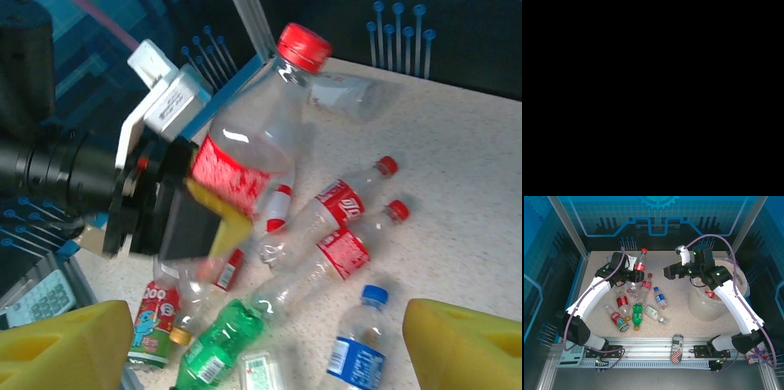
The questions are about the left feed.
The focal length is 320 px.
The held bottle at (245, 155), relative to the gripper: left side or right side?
Should be left.
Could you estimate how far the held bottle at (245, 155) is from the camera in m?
It's roughly 0.205 m from the lens.
